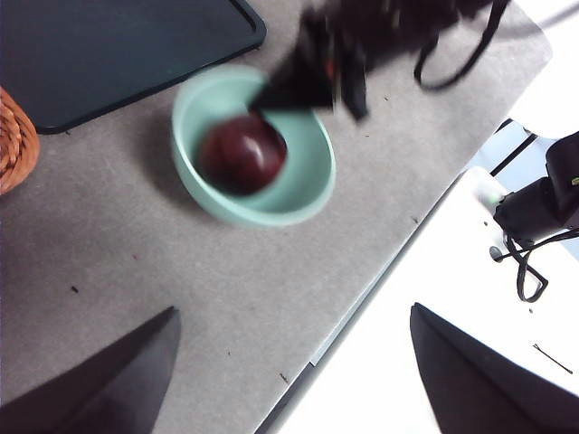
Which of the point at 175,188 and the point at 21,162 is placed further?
the point at 175,188

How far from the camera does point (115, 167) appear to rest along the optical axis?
31.9 centimetres

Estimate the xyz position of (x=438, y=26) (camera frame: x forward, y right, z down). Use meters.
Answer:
(0.282, 0.097, -0.130)

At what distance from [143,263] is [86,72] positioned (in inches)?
6.59

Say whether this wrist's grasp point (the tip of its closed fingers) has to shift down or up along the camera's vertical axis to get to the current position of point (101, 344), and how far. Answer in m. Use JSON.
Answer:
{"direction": "down", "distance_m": 0.053}

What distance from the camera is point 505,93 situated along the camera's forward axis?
62.8 centimetres

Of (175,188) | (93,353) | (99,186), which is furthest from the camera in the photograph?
(175,188)

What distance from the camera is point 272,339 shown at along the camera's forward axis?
1.043 ft

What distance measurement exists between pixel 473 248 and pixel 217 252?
288mm

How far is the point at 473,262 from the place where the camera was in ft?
1.465

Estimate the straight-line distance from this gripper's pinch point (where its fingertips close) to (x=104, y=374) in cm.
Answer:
5.6

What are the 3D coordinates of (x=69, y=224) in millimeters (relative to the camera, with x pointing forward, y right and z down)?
(288, -158, 5)

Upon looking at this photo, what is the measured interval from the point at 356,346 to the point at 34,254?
0.822 feet

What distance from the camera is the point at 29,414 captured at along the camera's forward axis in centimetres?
7.1

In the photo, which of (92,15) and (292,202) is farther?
(92,15)

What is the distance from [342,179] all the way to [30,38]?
29.3 cm

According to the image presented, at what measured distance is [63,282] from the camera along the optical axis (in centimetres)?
27.3

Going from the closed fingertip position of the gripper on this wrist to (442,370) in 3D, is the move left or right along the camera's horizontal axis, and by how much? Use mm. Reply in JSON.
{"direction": "right", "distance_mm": 34}

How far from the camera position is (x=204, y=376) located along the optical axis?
0.941ft

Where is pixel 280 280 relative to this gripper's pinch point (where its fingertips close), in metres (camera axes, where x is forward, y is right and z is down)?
(0.217, -0.015, 0.023)

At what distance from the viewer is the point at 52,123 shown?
12.09 inches

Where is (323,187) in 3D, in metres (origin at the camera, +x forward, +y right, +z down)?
(0.342, 0.023, -0.025)

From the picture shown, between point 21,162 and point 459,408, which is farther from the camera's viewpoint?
point 21,162

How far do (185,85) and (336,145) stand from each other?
0.160 m

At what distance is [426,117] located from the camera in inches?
20.38

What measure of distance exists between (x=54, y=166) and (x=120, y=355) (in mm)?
257

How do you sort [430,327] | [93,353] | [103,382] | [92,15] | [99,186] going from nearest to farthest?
[103,382] → [430,327] → [93,353] → [99,186] → [92,15]
